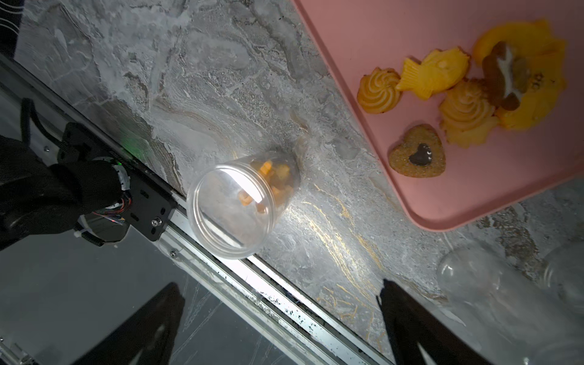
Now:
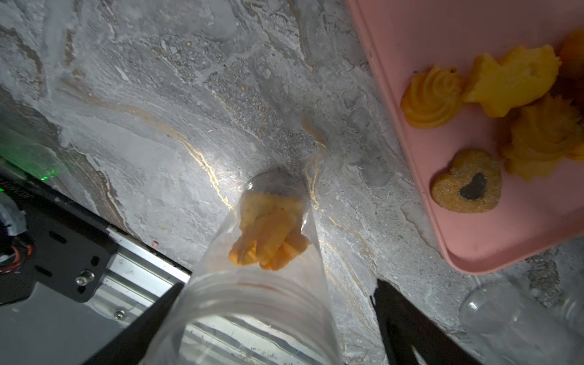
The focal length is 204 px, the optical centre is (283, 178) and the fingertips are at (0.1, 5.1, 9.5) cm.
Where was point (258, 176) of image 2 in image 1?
[263, 153]
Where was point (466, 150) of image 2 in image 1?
[412, 127]
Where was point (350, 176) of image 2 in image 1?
[327, 152]
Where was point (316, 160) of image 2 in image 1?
[301, 141]
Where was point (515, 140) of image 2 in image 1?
[441, 115]
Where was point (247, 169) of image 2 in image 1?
[256, 149]
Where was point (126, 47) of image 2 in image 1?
[190, 78]
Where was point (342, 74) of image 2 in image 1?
[316, 81]
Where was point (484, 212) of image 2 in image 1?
[435, 176]
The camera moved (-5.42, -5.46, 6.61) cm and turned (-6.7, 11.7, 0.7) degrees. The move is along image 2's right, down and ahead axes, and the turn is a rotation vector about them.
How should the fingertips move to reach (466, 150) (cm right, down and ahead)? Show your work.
In image 1: (412, 127)
Lens distortion: small
Without the rotation = (412, 127) rotated by (6.7, -11.7, -0.7) degrees = (362, 106)
Shift in x = 362 - 466 = -104 px
Pixels from centre = 362 - 283 = 79 px
Depth = (focal length * move right - pixels from centre * move ahead) / shift = (204 * (-5.42) - 79 * 6.61) / (-104) = (-1105.68 - 522.19) / (-104) = -1627.87 / (-104) = 15.7 cm
Right of the camera ~ 14.1 cm
Down from the camera ~ -2.0 cm
Offset = (right, down, depth) - fingertips = (14.1, -2.0, 15.7) - (0.1, 5.1, 9.5) = (14.0, -7.1, 6.2) cm
If I closed now, would that point be between the fingertips? no
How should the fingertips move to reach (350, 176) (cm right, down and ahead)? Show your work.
In image 1: (327, 152)
Lens distortion: small
Without the rotation = (327, 152) rotated by (6.7, -11.7, -0.7) degrees = (285, 128)
Shift in x = 285 - 350 = -65 px
Pixels from centre = 285 - 283 = 2 px
Depth = (focal length * move right - pixels from centre * move ahead) / shift = (204 * (-5.42) - 2 * 6.61) / (-65) = (-1105.68 - 13.22) / (-65) = -1118.9 / (-65) = 17.2 cm
Right of the camera = (x - centre x) * depth / focal length = (350 - 283) * 17.2 / 204 = 5.6 cm
Down from the camera = (y - centre y) * depth / focal length = (176 - 178) * 17.2 / 204 = -0.2 cm
Offset = (right, down, depth) - fingertips = (5.6, -0.2, 17.2) - (0.1, 5.1, 9.5) = (5.5, -5.3, 7.7) cm
If I closed now, would that point be between the fingertips? no
